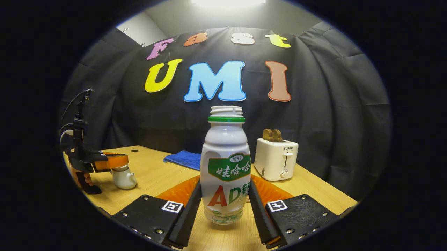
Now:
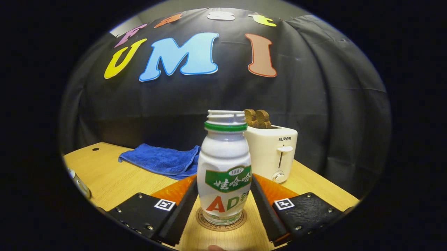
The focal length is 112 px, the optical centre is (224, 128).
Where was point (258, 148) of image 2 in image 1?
[269, 155]
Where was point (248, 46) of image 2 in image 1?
[267, 75]
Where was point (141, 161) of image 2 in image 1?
[186, 162]
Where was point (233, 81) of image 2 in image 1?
[258, 106]
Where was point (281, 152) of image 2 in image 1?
[286, 156]
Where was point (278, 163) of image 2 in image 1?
[284, 164]
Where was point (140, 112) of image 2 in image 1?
[184, 125]
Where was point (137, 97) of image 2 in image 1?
[182, 113]
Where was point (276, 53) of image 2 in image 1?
[290, 77]
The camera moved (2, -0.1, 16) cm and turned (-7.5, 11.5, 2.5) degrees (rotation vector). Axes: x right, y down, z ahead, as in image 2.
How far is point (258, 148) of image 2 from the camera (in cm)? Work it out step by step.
Match in image 1: (269, 155)
Lens distortion: too large to triangulate
Depth by eye ≈ 21.6 cm
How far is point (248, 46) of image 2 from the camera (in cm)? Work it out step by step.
Match in image 1: (267, 75)
Lens distortion: too large to triangulate
Depth by eye ≈ 38.0 cm
